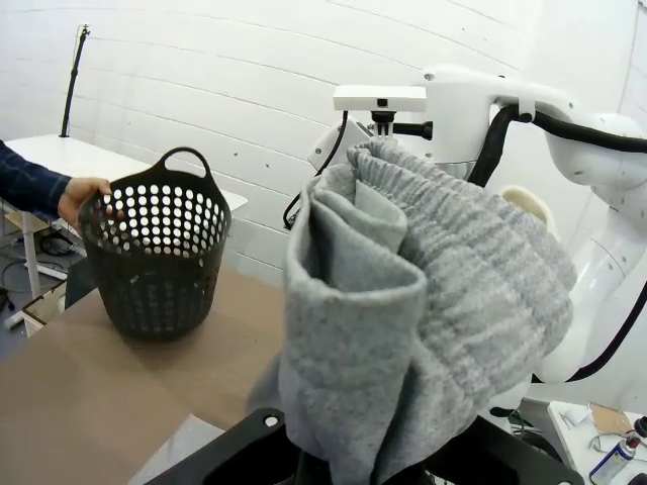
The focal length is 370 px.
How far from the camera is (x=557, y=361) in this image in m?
0.50

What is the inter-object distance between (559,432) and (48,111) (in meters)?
2.88

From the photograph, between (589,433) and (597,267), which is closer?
(597,267)

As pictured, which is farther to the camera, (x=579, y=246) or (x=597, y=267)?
(x=579, y=246)

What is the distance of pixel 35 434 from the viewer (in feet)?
1.02

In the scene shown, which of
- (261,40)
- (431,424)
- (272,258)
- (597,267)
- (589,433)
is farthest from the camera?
(272,258)

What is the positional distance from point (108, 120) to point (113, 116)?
43mm

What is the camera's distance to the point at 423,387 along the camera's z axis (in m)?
0.08

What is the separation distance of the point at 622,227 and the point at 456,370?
0.63 metres

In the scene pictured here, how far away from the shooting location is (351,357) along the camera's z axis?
0.256 ft

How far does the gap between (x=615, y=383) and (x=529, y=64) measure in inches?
75.72

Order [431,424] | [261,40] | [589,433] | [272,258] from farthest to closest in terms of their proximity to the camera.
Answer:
[272,258] → [261,40] → [589,433] → [431,424]

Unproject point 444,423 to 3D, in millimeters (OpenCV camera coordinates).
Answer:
(29, 42, 76)

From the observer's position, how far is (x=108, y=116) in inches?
65.83

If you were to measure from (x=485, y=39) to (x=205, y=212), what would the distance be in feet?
4.87

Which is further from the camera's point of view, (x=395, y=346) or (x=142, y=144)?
(x=142, y=144)

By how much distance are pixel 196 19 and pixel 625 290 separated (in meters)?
2.67

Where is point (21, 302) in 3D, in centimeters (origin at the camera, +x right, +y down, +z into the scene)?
(-149.0, 27.6, 136.5)

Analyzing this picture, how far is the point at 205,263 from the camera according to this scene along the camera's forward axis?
487 millimetres

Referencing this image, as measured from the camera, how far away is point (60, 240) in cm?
193.1

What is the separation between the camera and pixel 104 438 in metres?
0.36

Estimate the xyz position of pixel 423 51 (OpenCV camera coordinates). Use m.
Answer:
(0.452, -0.873, 1.425)

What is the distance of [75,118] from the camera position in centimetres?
170.2
